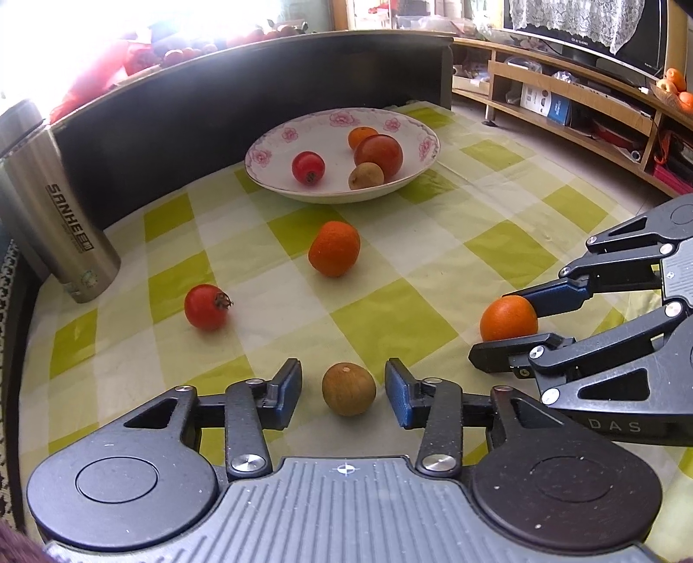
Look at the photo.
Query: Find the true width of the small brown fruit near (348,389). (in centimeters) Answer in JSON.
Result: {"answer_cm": 2.5}
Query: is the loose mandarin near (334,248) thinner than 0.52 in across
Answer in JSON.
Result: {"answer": false}
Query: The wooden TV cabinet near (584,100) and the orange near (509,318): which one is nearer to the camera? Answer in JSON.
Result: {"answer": "orange"}
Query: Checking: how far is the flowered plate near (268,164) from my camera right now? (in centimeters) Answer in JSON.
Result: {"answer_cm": 29.3}
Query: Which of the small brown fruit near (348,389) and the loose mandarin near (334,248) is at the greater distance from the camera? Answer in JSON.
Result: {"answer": "loose mandarin"}
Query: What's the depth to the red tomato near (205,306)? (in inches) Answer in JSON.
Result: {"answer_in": 7.0}
